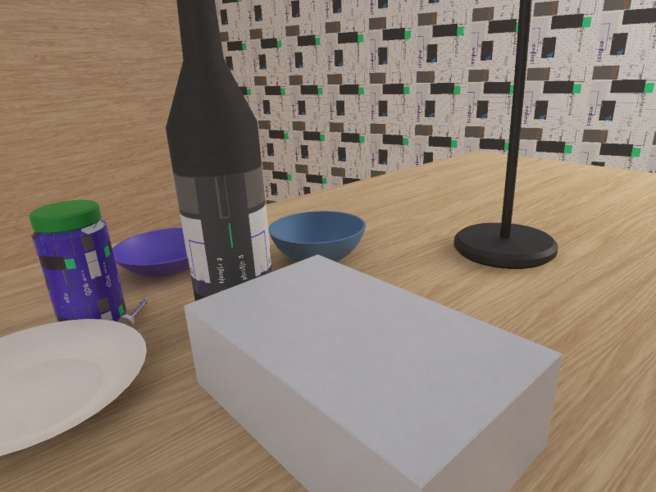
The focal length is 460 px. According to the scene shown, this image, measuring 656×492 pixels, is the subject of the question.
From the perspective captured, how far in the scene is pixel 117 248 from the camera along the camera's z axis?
1.881ft

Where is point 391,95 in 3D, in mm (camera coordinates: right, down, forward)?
(382, -905, 2788)

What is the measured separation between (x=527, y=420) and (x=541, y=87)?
250.6 centimetres

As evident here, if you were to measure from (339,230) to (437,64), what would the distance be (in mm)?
2290

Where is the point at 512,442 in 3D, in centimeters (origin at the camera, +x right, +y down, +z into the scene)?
(9.9, 10.5, 24.8)

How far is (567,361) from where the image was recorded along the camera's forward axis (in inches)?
14.62

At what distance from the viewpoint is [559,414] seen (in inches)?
12.50

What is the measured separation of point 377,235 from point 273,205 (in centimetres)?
23.8

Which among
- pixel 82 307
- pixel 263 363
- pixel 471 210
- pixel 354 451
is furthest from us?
pixel 471 210

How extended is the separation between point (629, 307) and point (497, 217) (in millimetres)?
279

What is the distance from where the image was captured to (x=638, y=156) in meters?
2.264

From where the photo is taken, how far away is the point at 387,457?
0.202 meters

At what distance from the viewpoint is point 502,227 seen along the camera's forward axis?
1.870 feet

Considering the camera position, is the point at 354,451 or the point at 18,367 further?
the point at 18,367

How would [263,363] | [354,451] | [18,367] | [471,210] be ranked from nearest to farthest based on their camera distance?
[354,451] < [263,363] < [18,367] < [471,210]

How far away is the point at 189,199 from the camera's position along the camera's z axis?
15.06 inches

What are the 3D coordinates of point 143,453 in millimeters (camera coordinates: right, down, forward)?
(-120, 135, 301)

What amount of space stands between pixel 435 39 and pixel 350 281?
2.546 m

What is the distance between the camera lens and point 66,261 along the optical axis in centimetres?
40.5

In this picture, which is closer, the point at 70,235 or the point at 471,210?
the point at 70,235

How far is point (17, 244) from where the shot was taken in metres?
2.485

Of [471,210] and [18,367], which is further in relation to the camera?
[471,210]

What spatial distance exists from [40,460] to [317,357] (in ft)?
0.644
